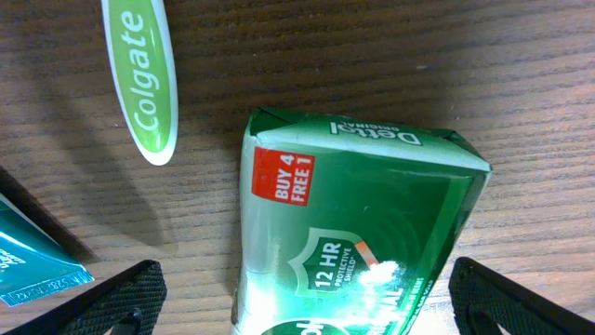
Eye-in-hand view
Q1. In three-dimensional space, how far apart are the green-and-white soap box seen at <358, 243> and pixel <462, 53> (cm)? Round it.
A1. Around 6 cm, point to point.

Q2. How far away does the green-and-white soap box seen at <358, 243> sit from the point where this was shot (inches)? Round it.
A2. Maybe 3 in.

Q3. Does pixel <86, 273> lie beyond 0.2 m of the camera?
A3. Nope

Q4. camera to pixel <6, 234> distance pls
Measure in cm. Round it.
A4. 9 cm.

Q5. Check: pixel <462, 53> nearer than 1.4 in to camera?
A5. Nope

